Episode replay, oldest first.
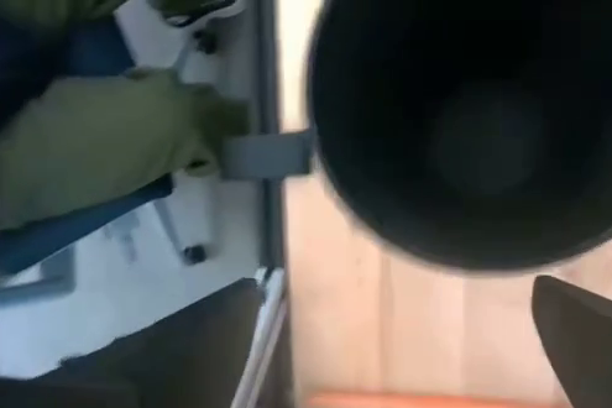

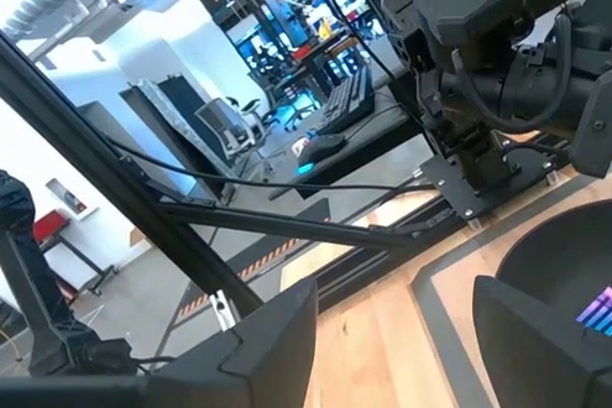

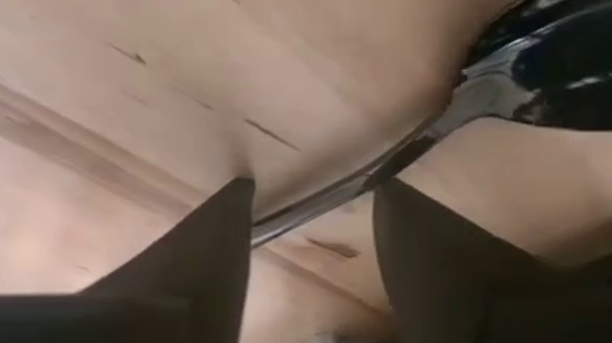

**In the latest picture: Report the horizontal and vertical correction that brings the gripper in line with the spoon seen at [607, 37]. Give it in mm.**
43 mm right and 41 mm up in the gripper frame.

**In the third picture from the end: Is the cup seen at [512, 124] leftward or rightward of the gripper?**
Right, I think.

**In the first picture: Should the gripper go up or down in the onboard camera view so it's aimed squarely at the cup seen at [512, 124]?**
Go up to aim at the cup seen at [512, 124].

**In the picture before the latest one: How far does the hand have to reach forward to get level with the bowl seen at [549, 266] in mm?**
It's 193 mm.

